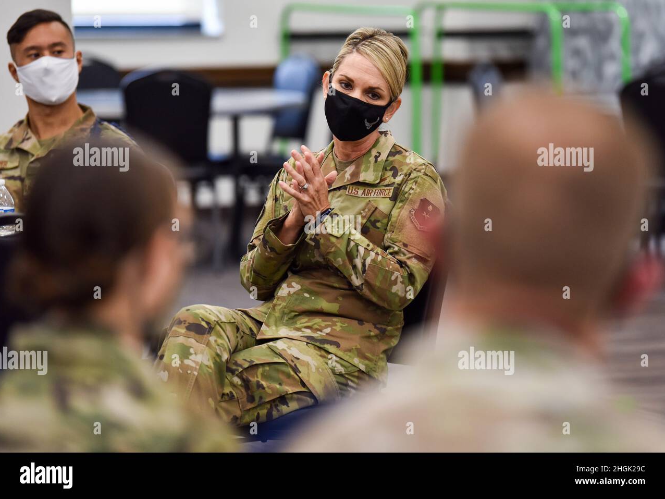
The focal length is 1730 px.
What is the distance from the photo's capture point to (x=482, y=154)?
1.45 meters

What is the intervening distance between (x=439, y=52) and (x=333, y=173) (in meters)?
10.6

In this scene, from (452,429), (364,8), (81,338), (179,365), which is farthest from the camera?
(364,8)

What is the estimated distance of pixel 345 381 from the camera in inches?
134

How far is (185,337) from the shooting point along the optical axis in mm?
3328

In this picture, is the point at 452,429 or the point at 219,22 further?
the point at 219,22

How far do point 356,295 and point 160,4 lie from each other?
9831mm

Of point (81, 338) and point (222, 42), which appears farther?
point (222, 42)

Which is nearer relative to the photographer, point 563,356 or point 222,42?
point 563,356

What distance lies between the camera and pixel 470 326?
1439mm

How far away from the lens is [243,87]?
13487 mm

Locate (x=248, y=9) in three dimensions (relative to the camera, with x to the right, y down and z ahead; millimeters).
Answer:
(-650, -1856, 13372)

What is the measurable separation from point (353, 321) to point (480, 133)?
6.73ft

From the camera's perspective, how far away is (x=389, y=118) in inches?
147

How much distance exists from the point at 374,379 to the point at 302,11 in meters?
10.4

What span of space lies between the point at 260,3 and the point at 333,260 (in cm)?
1018

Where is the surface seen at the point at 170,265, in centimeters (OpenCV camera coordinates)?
(-16, 2, 174)

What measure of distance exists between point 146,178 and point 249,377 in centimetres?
162

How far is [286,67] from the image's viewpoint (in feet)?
36.3

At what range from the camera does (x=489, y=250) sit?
56.9 inches

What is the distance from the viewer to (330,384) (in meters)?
3.34

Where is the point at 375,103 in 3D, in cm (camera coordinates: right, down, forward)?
(9, -31, 365)

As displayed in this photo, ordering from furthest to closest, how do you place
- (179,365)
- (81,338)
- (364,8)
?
(364,8)
(179,365)
(81,338)
